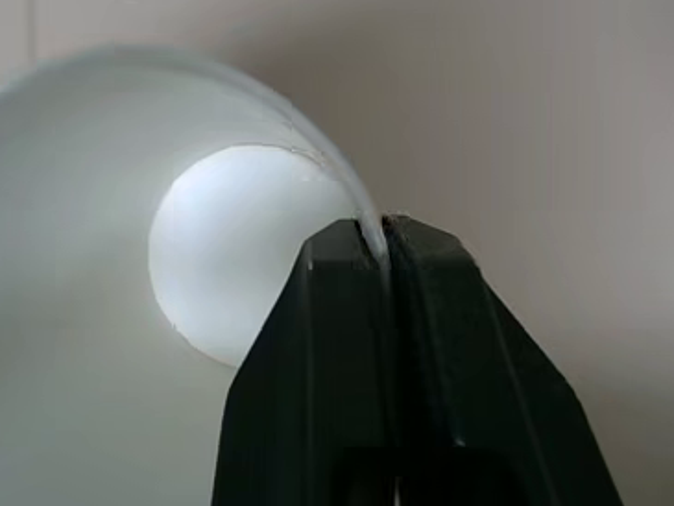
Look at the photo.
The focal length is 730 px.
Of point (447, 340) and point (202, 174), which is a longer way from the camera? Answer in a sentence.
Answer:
It's point (202, 174).
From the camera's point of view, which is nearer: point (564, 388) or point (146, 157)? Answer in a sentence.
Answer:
Point (564, 388) is closer to the camera.
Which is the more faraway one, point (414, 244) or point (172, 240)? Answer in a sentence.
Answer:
Point (172, 240) lies farther out.
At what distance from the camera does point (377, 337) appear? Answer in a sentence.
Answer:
That's 7.0cm.
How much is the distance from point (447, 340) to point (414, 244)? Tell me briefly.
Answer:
About 1.5cm.
